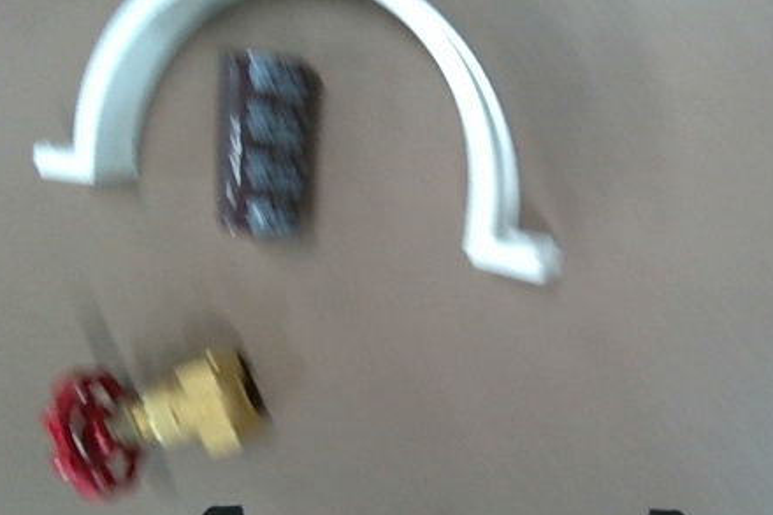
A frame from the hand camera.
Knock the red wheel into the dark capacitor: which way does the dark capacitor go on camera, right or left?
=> Right
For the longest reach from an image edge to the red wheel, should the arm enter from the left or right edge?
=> Right
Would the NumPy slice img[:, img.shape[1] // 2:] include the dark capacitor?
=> No
